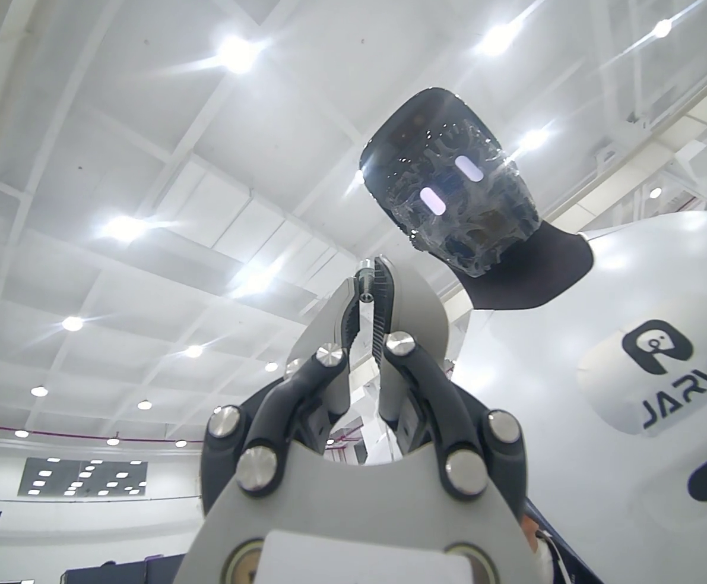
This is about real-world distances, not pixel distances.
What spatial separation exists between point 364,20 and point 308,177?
1749mm

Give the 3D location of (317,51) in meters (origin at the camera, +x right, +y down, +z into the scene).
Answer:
(-0.348, -2.476, 2.722)

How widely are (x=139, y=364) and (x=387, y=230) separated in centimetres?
541.7

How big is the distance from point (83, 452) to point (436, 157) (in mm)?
8852

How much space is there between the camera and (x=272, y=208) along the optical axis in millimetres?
3890

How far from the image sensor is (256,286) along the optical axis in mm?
4750

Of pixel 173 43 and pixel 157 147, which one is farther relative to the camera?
pixel 157 147

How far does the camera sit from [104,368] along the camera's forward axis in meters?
5.441

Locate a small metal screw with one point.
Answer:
(365, 276)

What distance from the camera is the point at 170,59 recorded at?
2.733 m

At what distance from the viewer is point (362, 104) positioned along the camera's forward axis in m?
3.130

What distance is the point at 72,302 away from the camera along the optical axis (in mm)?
4515

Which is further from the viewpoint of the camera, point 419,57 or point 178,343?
point 178,343

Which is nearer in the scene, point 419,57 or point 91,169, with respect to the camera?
point 419,57

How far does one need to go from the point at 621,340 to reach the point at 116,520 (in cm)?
830.5

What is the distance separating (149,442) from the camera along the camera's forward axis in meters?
6.519

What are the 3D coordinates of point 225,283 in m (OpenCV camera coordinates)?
(-2.047, -0.156, 4.672)

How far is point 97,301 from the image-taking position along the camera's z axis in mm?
4476
